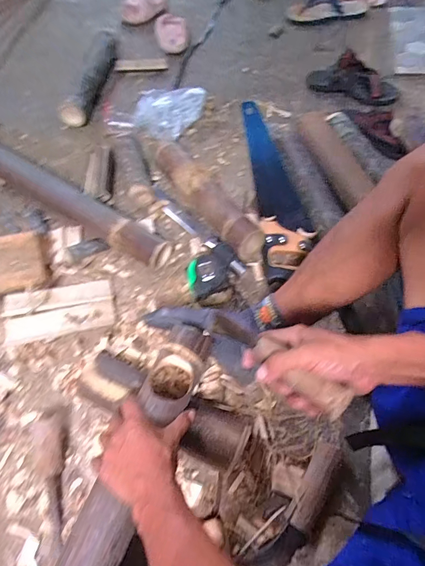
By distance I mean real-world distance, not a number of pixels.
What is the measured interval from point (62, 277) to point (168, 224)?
0.25 m

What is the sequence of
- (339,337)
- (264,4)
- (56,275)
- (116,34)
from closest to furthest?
(339,337), (56,275), (116,34), (264,4)

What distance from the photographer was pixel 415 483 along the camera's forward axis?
1.292 feet

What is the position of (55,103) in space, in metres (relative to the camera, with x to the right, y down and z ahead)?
(-0.411, -0.470, 0.916)

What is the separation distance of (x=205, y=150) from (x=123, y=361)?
1.860 ft

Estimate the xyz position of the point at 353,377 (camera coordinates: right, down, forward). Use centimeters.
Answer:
(14.8, 9.9, 36.7)

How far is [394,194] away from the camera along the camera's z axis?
449 mm

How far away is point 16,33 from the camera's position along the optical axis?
1.11 metres

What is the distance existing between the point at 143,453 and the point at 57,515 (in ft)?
0.70

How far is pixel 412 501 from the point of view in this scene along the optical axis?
0.38 meters

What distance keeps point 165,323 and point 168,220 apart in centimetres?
28.7

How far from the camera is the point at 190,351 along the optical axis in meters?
0.53

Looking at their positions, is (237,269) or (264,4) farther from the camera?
(264,4)

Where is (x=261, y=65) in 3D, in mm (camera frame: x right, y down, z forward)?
(141, -635, 1021)

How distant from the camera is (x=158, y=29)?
3.500 feet

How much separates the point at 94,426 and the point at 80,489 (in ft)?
0.29

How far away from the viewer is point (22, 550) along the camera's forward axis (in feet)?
1.59

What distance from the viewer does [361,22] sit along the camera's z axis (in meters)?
1.15

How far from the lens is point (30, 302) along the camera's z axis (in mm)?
630

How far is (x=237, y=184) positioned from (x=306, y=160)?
164 mm

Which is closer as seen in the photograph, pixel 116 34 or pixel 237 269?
pixel 237 269

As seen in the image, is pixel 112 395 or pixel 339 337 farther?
pixel 112 395

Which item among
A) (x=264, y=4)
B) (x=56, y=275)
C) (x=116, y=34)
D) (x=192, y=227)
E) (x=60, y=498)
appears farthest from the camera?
(x=264, y=4)
